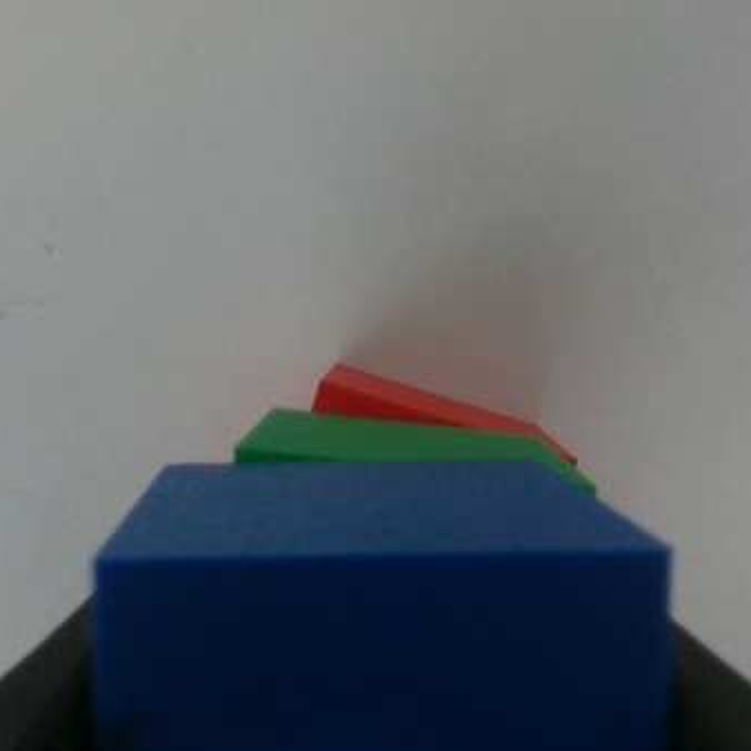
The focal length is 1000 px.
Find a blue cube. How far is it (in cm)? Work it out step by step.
Position in the image: (383, 625)
Opposite edges: (96, 629), (669, 629)
Apparent size = 669 − 96 = 573 px
Actual size ≈ 5.5 cm
Depth = focal length × actual size / apparent size = 1000 × 5.5 / 573 = 9.6 cm
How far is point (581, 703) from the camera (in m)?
0.096
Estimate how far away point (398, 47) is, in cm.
22.6
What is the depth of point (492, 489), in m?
0.129
